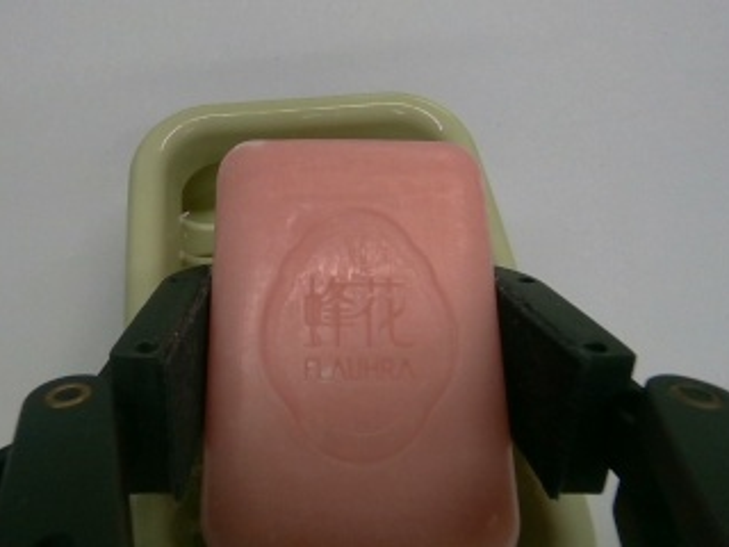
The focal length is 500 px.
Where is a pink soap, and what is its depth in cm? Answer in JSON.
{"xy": [358, 450], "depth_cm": 7.6}
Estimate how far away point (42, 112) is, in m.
0.159
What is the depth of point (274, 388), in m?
0.078
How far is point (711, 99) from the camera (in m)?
0.169
